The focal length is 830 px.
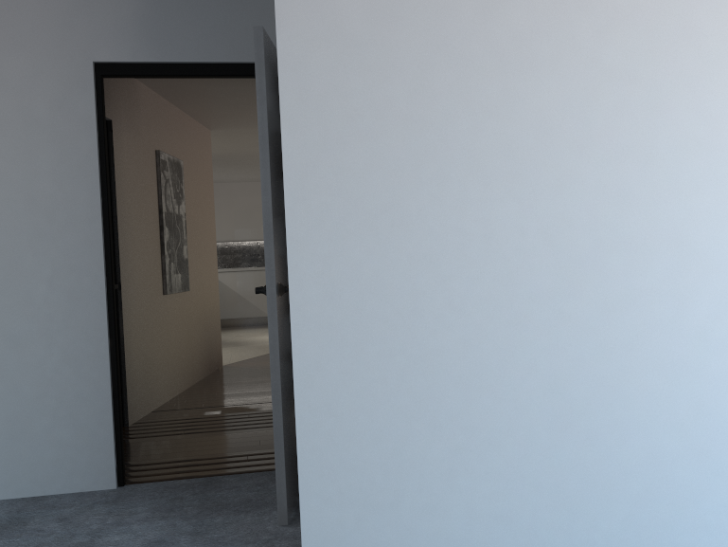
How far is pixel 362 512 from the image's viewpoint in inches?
112

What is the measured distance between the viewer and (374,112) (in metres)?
2.81

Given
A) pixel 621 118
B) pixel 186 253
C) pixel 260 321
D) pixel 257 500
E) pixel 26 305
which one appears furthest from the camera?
pixel 260 321

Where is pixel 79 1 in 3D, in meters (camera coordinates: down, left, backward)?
(-1.32, 1.37, -4.16)

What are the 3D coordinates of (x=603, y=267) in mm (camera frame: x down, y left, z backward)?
(-19, -819, -2792)

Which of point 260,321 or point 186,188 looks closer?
point 186,188

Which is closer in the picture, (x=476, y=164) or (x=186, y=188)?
(x=476, y=164)

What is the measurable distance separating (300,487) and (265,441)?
2.32 metres

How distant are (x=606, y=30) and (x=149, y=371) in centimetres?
462

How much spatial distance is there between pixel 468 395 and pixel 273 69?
5.57 feet

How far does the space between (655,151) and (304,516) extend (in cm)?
172

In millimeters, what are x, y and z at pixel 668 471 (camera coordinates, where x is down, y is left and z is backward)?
(684, -1051, -2800)

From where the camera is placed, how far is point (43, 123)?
163 inches

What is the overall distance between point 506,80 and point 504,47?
0.36 feet

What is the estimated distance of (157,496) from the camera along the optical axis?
4.02 meters

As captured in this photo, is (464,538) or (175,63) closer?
(464,538)

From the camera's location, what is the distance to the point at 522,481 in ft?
9.24

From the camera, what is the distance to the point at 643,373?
2797 millimetres

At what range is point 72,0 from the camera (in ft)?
13.6

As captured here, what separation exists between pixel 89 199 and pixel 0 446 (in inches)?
49.5

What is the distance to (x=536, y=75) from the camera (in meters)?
2.79

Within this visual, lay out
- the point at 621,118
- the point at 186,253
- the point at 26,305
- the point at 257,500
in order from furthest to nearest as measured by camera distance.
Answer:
the point at 186,253 > the point at 26,305 > the point at 257,500 > the point at 621,118

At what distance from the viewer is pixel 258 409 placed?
6.24m
